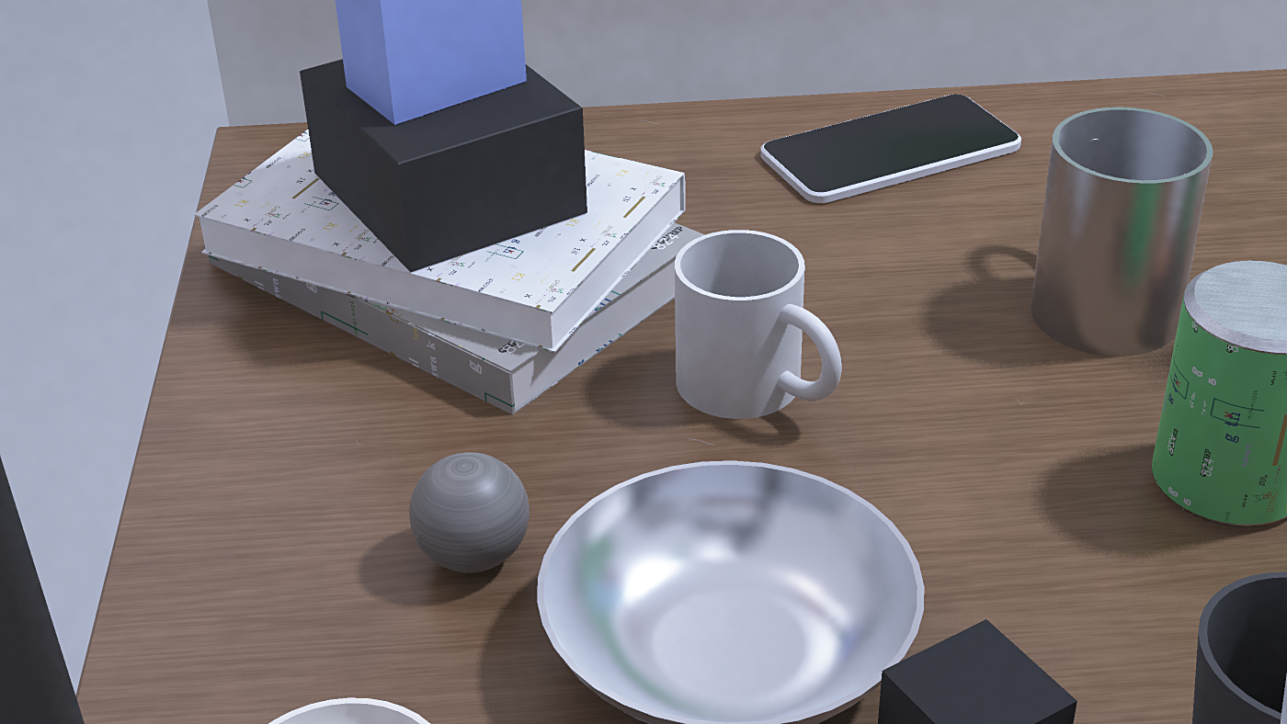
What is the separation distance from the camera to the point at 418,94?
944 mm

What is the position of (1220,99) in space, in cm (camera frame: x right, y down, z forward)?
(39.3, -17.9, 120.7)

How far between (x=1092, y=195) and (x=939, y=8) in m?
0.42

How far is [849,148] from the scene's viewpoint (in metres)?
1.15

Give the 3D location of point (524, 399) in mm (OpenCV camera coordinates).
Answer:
(-64, 20, 945)

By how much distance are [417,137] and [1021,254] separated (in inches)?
14.51

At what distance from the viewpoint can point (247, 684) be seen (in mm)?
784

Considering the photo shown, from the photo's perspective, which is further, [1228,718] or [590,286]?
[590,286]

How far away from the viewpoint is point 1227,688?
62.2cm

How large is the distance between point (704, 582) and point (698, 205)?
0.35 meters

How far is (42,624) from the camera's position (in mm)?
339

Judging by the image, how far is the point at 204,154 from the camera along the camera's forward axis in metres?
3.07

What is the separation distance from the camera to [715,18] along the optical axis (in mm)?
1293

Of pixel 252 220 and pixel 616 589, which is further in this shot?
pixel 252 220

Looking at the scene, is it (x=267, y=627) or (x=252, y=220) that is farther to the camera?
(x=252, y=220)

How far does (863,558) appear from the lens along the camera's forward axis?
2.651ft

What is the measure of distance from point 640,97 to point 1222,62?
0.44 meters
